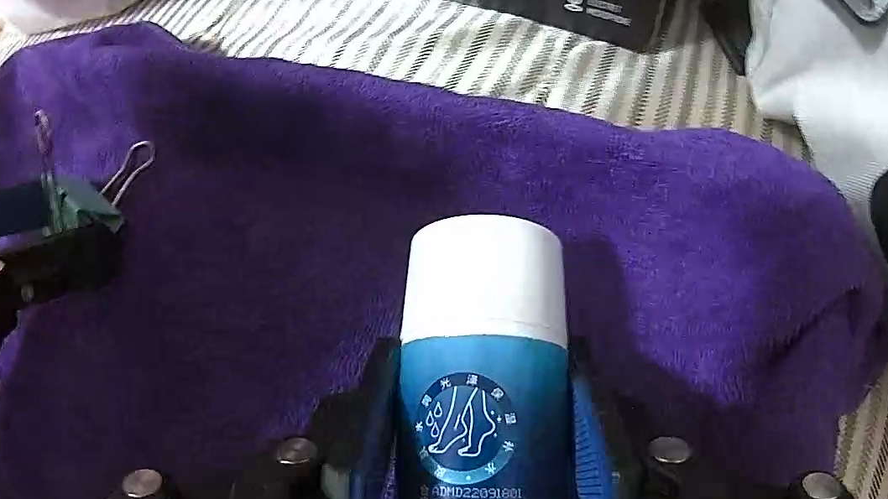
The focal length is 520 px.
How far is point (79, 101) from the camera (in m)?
0.155
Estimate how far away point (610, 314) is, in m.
0.125
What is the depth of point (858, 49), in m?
0.102
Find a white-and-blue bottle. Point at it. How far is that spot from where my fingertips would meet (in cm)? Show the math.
Where the fingertips would meet: at (485, 364), depth ~ 12.9 cm
White-and-blue bottle: at (482, 428), depth ~ 8.6 cm
Ahead = object depth - fingertip depth = 8.6 - 12.9 = -4.3 cm
Right of the fingertips ~ -0.1 cm
Down from the fingertips ~ 0.0 cm
Total distance = sqrt(ahead**2 + right**2 + down**2) = sqrt((-4.3)**2 + (-0.1)**2 + 0.0**2) = 4.3 cm
